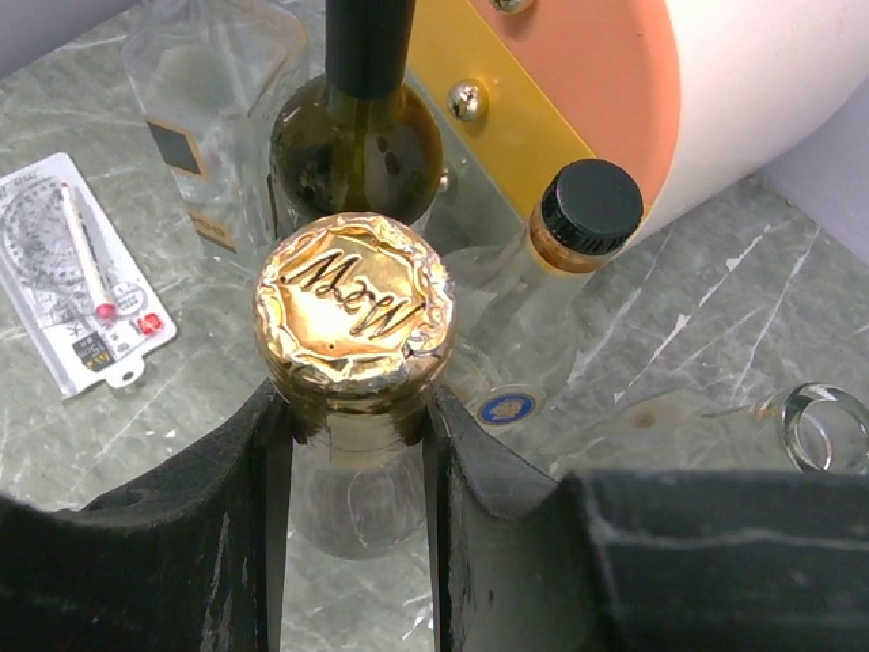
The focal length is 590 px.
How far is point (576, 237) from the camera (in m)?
0.173
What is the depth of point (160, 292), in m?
0.413
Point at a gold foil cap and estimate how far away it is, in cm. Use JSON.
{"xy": [353, 306], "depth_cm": 10.1}
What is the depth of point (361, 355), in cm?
9.8
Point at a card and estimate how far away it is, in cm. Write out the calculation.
Position in the image: (75, 265)
Endpoints: (14, 307), (124, 245)
Size in the image = √((124 - 14)² + (307 - 245)²) = 126 px
Physical size ≈ 8.2 cm
Depth = focal length · physical size / size in the image = 590 · 8.2 / 126 = 38.4 cm
